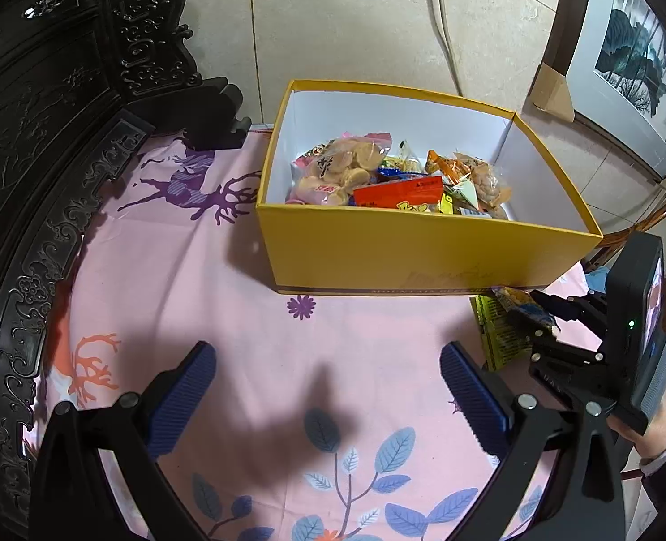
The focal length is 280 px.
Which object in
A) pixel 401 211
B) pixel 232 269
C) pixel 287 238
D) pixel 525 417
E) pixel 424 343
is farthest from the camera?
pixel 232 269

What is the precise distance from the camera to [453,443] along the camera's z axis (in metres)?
0.192

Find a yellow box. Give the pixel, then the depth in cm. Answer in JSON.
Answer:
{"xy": [417, 253], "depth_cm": 19.8}

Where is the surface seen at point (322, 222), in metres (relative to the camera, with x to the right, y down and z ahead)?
(-0.006, -0.030, 0.169)

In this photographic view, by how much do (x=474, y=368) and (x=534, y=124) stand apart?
0.544 meters

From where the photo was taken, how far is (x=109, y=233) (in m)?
0.284

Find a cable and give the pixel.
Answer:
[444, 33]

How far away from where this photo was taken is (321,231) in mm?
178

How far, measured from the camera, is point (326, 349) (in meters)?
0.236

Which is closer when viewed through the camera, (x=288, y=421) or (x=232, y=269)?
(x=288, y=421)

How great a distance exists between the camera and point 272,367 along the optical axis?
0.737ft

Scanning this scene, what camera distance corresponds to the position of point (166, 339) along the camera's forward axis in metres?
0.223

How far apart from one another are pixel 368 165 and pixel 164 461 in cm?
32.7

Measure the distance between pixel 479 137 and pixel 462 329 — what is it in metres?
0.281

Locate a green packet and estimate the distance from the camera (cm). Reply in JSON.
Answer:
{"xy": [502, 342], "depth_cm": 23.2}

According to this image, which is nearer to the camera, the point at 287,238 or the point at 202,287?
the point at 287,238

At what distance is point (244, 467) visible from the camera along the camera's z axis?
17.6 centimetres

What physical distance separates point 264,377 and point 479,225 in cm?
20.8

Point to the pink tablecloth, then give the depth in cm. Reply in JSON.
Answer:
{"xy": [184, 275], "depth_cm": 25.9}

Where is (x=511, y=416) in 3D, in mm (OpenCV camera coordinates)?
(54, 44, 61)

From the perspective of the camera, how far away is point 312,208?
0.521 ft
